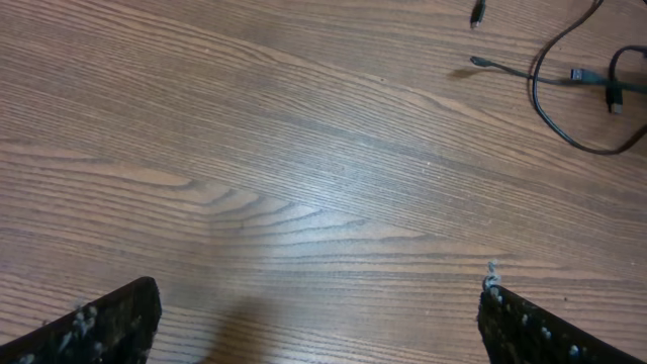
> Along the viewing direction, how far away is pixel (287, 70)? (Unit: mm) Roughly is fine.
361
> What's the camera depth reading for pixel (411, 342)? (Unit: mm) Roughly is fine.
341
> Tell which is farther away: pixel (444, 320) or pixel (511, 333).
pixel (444, 320)
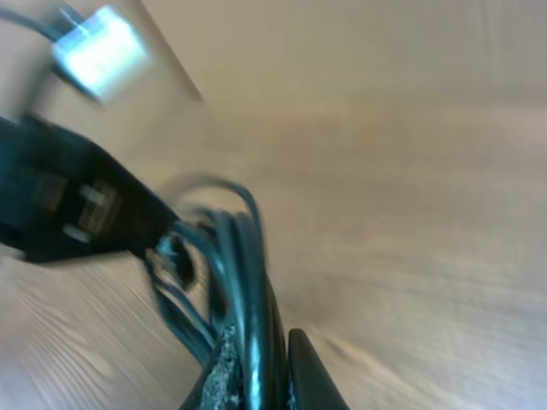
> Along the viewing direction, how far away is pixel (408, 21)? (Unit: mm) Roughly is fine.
506
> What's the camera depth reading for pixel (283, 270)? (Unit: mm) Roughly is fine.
482
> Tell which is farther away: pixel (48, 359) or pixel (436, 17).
pixel (48, 359)
